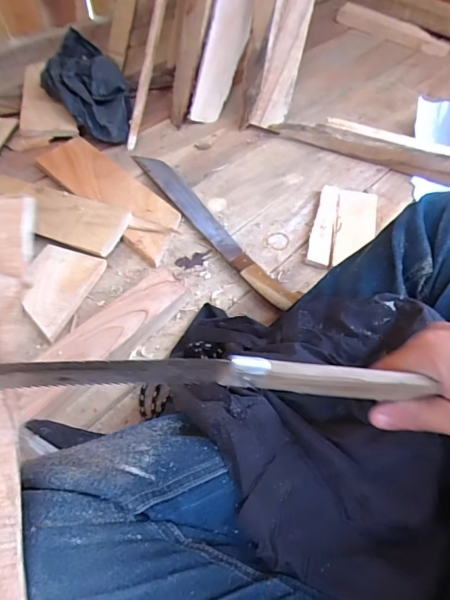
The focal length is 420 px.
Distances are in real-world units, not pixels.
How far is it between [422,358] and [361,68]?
3.411 feet

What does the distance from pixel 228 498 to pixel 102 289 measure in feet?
1.243

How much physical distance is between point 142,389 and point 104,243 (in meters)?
0.228

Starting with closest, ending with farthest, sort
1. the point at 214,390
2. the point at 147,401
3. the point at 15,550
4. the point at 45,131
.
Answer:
the point at 15,550 < the point at 214,390 < the point at 147,401 < the point at 45,131

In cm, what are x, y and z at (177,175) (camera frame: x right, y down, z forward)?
(-8.4, -21.9, 73.9)

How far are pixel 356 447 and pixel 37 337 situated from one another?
1.362 ft

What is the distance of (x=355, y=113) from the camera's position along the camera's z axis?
899 mm

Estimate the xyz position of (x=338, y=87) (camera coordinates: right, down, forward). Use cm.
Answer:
(26.0, -48.8, 96.2)

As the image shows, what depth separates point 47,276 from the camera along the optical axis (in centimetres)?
57.6

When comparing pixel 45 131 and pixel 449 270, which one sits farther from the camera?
pixel 45 131

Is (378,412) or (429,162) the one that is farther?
(429,162)

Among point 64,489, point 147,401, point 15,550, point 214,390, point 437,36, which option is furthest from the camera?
point 437,36

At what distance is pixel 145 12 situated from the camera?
3.430 feet

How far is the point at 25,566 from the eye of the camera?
215mm

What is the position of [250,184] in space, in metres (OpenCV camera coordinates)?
(0.045, -0.204, 0.740)

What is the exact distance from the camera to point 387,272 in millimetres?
399

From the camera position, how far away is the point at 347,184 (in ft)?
2.441

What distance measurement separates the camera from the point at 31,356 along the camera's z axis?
51.8 cm

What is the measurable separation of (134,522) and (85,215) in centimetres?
48.2

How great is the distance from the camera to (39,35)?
958 millimetres

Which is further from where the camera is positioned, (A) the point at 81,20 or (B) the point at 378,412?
(A) the point at 81,20

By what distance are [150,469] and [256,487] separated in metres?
0.071

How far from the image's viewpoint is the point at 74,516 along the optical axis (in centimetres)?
23.8
